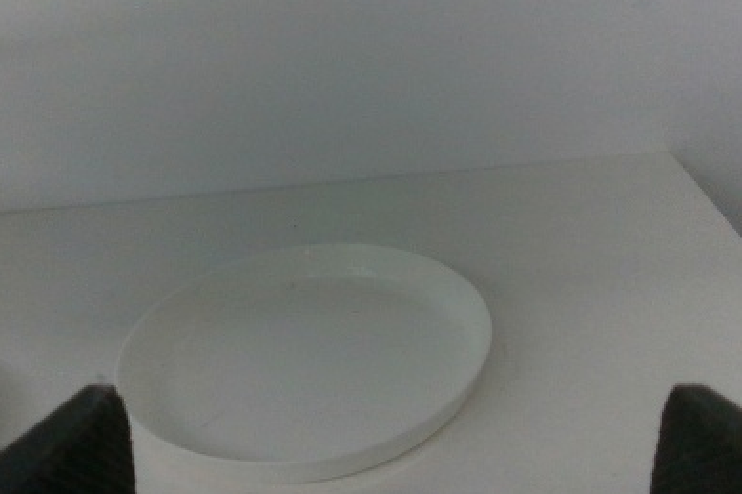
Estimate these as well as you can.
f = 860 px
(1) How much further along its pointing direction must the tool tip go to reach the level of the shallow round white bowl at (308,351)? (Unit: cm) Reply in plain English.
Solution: It's 29.9 cm.
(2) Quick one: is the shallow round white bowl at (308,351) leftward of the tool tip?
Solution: Yes
